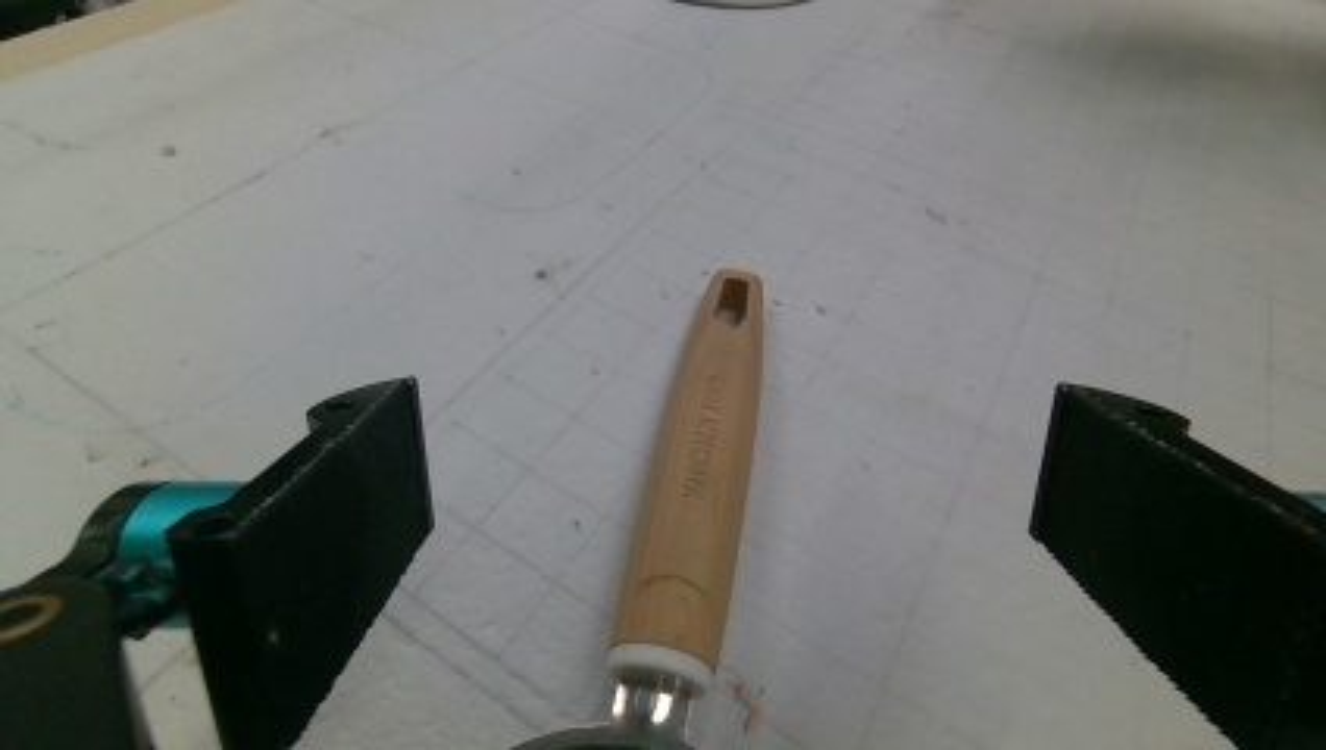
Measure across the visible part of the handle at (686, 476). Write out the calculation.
True size ~ 2.1 cm
Endpoints: (652, 470), (744, 487)
Size in the image = sqrt((744 - 652)**2 + (487 - 470)**2) = 94 px
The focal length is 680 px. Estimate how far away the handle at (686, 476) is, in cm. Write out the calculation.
Depth = focal length * true size / size in the image = 680 * 2.1 / 94 = 15.2 cm
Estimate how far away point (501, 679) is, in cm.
13.3
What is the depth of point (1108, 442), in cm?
8.3
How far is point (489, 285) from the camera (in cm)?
20.9
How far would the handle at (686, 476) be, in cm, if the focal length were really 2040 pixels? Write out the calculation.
Depth = focal length * true size / size in the image = 2040 * 2.1 / 94 = 45.6 cm
